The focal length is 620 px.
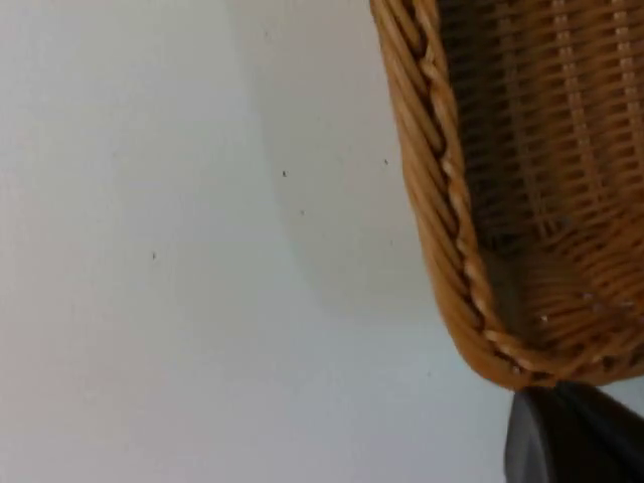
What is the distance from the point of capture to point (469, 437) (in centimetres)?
24.3

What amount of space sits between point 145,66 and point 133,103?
0.041ft

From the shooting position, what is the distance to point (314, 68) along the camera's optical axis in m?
0.216

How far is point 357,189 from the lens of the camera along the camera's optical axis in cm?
22.4

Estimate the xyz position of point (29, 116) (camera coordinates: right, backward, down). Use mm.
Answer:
(-96, -202, -44)

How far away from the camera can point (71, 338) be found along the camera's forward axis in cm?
21.2

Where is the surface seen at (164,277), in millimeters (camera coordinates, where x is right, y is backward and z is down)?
(-56, -215, 9)

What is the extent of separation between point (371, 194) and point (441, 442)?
100 millimetres

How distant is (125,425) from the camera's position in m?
0.218

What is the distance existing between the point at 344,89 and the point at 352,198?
0.039 meters

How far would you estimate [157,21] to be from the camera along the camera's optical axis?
20.6 cm

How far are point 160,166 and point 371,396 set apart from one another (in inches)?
4.49

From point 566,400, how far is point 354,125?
13.7 centimetres

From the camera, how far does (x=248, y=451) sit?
0.744 ft

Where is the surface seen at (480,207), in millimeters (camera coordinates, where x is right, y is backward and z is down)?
(56, -224, -16)

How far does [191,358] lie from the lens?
0.721 ft

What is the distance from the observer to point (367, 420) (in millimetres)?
234

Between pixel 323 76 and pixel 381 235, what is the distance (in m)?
0.060
